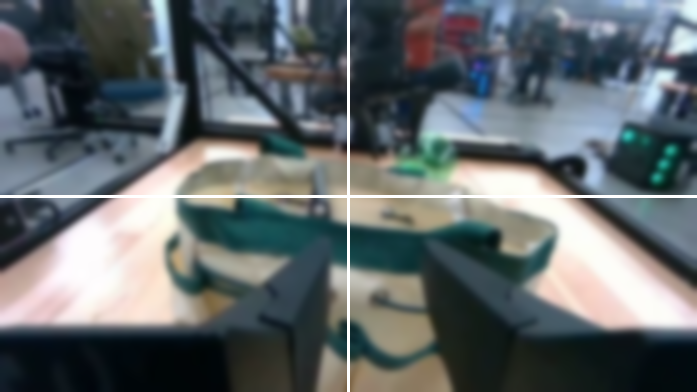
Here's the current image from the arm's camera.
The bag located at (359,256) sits 172 millimeters from the camera.
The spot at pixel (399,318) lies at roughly 175 millimeters from the camera.
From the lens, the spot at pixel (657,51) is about 3435 millimeters away.
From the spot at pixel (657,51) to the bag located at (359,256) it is 4677 millimeters.
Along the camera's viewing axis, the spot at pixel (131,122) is 743 millimeters out.
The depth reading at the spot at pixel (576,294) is 360 millimeters.
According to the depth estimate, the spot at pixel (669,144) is 2688 millimeters from the camera.
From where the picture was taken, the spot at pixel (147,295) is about 316 millimeters away.
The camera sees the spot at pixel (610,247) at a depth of 447 millimeters.
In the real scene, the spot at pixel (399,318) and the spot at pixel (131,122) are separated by 774 millimeters, point to point.
